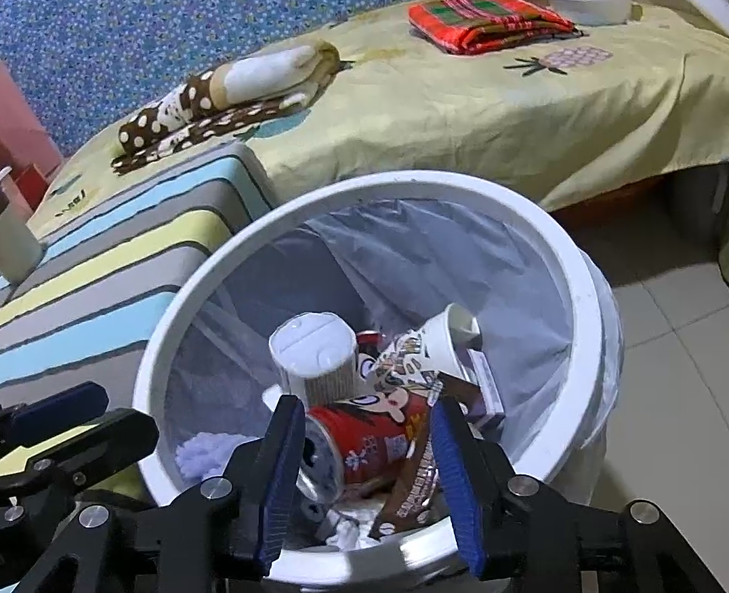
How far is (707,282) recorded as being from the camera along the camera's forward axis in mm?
672

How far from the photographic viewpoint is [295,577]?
0.383 feet

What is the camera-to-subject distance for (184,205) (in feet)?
1.202

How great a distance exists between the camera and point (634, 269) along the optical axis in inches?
29.93

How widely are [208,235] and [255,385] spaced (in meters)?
0.137

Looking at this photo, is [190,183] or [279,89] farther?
[279,89]

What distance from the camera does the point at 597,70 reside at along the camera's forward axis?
1.595ft

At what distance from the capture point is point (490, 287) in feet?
0.837

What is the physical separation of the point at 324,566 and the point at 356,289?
225mm

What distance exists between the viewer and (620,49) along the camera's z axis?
52.7 centimetres

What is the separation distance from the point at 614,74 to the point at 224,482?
669 millimetres

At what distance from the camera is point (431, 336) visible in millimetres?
248

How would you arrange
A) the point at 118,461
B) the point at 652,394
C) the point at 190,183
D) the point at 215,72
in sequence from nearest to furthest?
the point at 118,461 → the point at 190,183 → the point at 652,394 → the point at 215,72

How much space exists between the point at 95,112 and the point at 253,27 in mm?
704

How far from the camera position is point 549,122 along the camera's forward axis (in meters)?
0.491

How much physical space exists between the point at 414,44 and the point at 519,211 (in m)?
0.771

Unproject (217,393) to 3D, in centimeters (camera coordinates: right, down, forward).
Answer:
(-9.4, 6.2, 25.1)

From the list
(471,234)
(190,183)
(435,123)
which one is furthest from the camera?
(435,123)

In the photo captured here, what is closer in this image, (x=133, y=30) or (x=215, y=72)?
(x=215, y=72)

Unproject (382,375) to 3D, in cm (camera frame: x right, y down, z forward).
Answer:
(1.2, 5.2, 27.5)

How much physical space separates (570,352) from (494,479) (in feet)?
0.313

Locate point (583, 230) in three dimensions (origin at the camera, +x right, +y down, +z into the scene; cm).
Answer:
(51.3, -15.8, 87.7)

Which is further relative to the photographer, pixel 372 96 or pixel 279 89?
pixel 279 89
